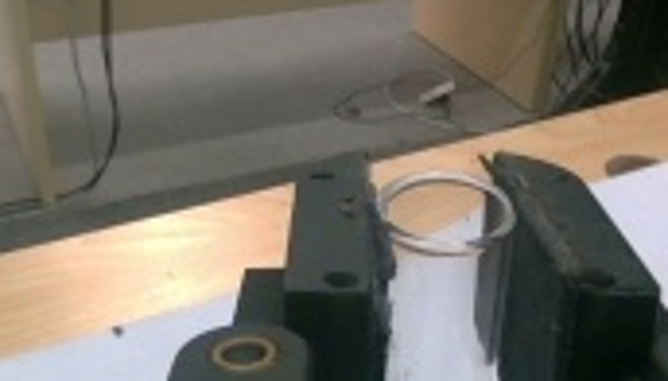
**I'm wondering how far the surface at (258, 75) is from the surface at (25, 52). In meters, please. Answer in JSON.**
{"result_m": 0.79}

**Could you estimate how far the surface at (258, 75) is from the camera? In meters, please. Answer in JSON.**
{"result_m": 2.21}

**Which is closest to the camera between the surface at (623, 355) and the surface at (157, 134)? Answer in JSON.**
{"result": "surface at (623, 355)"}

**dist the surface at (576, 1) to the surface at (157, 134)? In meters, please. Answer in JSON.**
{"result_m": 1.00}

